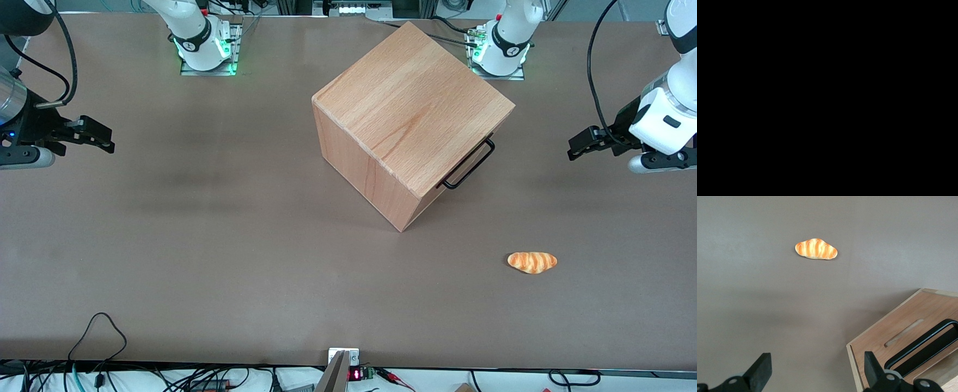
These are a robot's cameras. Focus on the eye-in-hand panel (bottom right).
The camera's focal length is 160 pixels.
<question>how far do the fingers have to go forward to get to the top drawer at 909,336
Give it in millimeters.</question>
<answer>The top drawer at 909,336 is 201 mm ahead.</answer>
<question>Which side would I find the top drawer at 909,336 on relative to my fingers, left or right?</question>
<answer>Pretty sure it's right.</answer>
